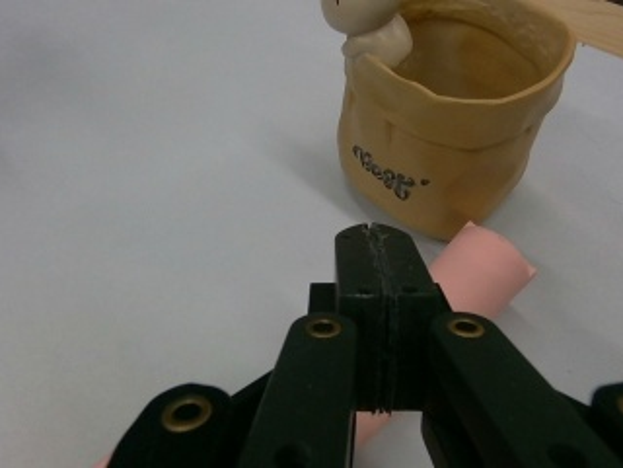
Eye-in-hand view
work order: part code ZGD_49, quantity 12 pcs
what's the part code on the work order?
it's ZGD_49
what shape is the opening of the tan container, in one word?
round
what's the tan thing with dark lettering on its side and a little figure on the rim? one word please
cup
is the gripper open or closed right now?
the gripper is closed.
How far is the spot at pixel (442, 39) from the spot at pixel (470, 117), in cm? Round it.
7 centimetres
